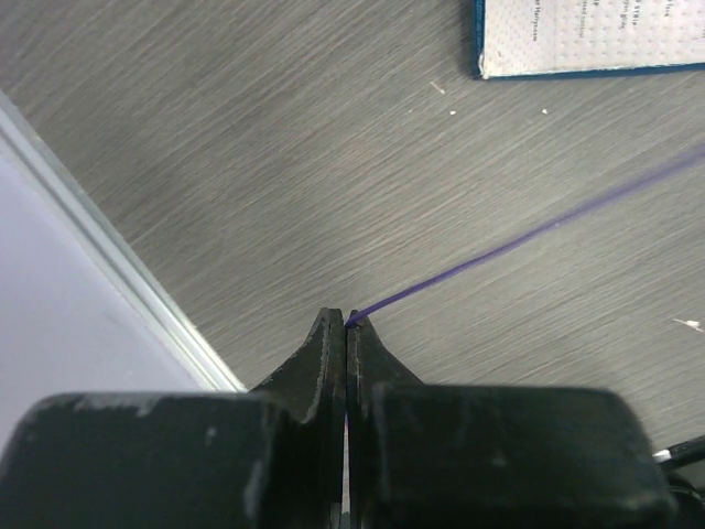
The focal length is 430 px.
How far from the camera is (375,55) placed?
26.0 centimetres

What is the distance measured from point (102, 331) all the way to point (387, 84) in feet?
0.951

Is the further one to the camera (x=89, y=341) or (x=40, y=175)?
(x=89, y=341)

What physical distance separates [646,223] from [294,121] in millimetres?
239

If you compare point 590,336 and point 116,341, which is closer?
point 590,336

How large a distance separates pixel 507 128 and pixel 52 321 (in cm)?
36.8

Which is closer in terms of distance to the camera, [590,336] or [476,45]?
[476,45]

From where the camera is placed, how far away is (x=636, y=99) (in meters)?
0.256

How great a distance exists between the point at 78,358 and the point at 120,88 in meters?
0.219

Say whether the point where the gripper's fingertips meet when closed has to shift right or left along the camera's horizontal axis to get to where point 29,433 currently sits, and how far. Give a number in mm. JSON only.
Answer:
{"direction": "left", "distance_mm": 21}

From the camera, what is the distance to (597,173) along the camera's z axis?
0.895ft

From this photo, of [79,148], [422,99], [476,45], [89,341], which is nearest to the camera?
[476,45]

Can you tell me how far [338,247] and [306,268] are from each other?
0.029 m

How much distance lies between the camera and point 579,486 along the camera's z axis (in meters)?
0.030

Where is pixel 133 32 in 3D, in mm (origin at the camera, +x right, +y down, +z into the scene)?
(-137, -146, 267)

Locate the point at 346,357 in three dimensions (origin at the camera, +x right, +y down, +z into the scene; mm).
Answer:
(-2, 21, 99)

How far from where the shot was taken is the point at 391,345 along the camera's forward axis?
0.331 metres

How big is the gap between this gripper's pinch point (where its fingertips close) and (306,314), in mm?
182

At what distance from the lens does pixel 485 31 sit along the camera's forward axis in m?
0.221

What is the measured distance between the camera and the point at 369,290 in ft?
1.035

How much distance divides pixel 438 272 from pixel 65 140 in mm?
275

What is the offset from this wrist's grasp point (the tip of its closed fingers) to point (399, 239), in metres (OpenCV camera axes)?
(0.035, -0.037, 0.151)

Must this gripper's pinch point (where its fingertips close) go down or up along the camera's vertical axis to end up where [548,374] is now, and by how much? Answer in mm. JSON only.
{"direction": "down", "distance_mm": 64}

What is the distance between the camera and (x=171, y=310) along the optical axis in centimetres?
33.8

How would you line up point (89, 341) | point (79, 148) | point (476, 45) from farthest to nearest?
1. point (89, 341)
2. point (79, 148)
3. point (476, 45)

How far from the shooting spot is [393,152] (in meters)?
0.279

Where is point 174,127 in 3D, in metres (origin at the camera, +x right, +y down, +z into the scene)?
(-0.119, -0.093, 0.285)
